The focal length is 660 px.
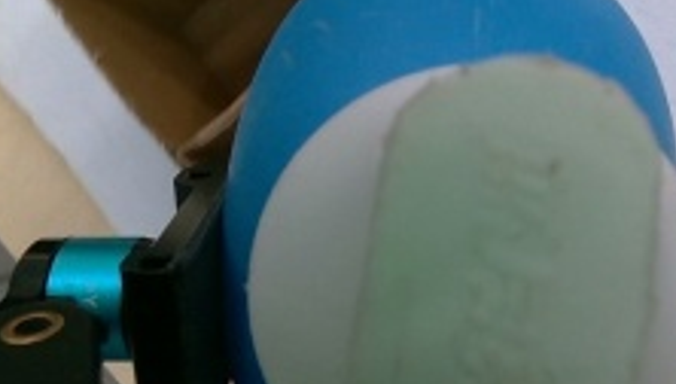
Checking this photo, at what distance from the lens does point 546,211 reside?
0.059 metres

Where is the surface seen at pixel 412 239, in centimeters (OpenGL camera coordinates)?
(0.7, -0.4, -6.1)

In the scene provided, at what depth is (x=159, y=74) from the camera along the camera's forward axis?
1.068 feet

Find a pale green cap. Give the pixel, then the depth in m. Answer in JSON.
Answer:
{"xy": [500, 281], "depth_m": 0.060}

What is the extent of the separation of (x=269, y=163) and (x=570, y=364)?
42 mm

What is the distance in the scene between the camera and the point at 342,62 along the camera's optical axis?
0.079 m

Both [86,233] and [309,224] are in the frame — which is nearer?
[309,224]

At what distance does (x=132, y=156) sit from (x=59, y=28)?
0.100 metres

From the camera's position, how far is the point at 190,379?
0.270 feet

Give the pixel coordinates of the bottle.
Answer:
[455,22]

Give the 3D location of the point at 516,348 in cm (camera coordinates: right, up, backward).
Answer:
(1.7, -1.5, -6.1)

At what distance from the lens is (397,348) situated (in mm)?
62

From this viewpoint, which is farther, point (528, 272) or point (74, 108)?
point (74, 108)

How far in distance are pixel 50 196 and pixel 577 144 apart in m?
0.476

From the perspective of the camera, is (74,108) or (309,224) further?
(74,108)

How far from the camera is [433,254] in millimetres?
61

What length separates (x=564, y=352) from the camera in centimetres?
6.1

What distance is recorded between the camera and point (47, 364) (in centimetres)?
6.7

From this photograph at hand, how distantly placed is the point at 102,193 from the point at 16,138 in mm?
78
